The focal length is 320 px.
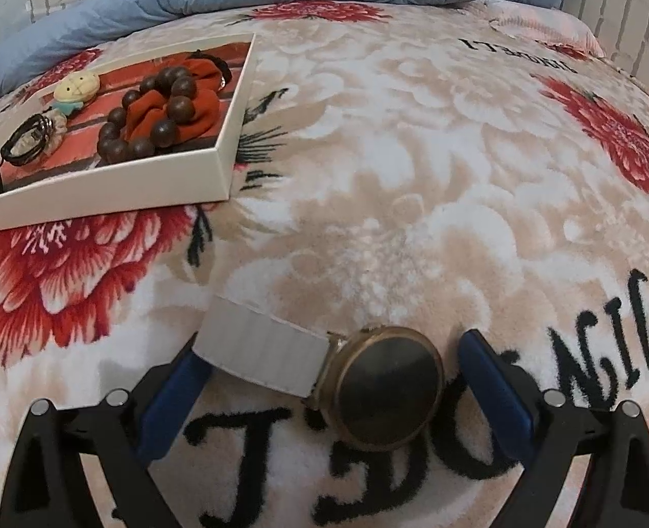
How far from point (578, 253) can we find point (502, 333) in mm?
81

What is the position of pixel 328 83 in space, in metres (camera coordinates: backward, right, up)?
(-0.239, 0.003, 0.154)

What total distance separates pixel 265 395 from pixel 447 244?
4.04 inches

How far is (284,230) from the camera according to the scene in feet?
0.50

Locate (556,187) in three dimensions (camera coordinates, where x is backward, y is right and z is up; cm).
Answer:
(-16.5, 15.7, 4.9)

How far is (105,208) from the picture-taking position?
153mm

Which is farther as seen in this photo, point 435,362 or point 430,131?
point 430,131

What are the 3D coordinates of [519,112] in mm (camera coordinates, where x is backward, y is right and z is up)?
(-222, 178, 135)

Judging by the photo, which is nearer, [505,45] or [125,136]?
[125,136]

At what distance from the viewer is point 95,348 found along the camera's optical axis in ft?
0.37

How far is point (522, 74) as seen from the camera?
0.29 m

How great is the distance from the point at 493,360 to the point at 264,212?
127mm

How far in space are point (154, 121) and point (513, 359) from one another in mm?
243

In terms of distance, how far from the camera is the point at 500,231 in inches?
5.65

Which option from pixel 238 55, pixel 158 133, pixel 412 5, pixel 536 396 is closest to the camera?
pixel 536 396

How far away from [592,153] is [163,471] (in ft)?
1.22

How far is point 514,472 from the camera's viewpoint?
0.271ft

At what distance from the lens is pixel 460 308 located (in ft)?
0.40

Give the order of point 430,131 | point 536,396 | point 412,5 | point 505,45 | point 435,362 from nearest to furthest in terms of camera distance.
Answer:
point 536,396 → point 435,362 → point 430,131 → point 505,45 → point 412,5

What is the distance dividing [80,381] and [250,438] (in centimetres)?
8.5

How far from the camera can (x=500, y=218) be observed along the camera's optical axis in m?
0.15

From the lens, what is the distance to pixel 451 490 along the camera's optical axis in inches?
3.26

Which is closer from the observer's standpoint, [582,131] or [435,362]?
[435,362]
